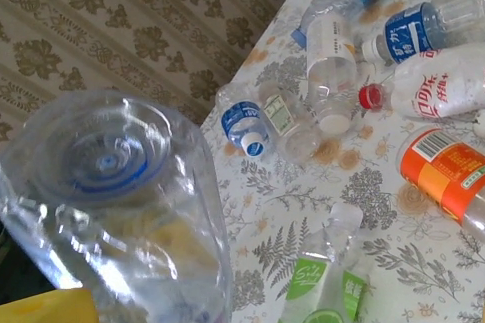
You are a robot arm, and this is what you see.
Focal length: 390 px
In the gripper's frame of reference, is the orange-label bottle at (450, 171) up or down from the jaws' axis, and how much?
down by 0.073 m
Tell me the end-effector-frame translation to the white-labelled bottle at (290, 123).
right by 0.008 m, then down by 0.100 m, then forward by 0.394 m
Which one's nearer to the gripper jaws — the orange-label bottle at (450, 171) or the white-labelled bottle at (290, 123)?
orange-label bottle
